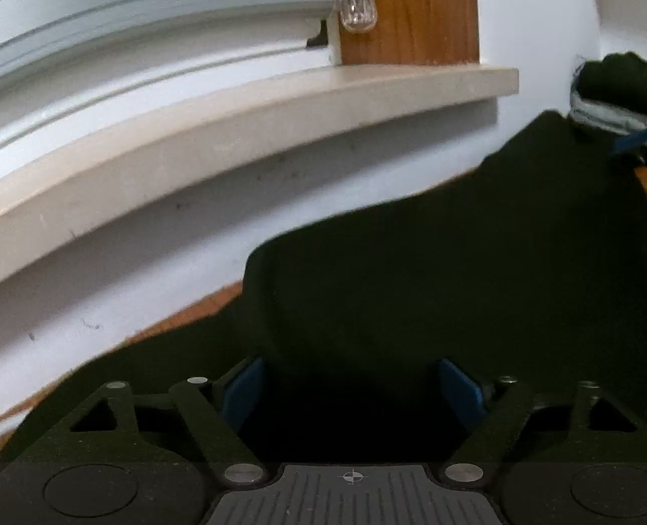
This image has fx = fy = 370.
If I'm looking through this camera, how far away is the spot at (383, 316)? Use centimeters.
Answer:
18.6
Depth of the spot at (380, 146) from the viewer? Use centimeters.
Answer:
28.3
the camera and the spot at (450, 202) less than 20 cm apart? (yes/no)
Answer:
no
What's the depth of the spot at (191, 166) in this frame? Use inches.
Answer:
6.3
